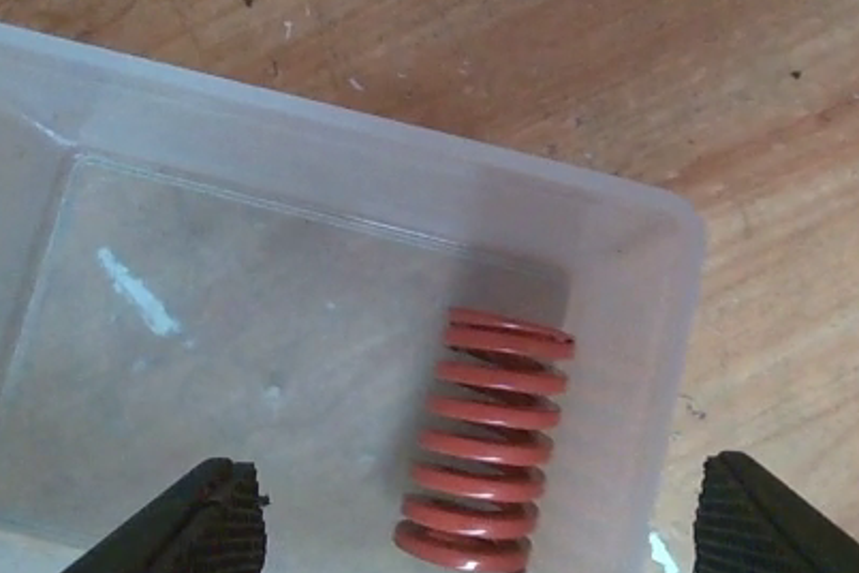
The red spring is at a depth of seventeen centimetres.
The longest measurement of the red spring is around five centimetres.
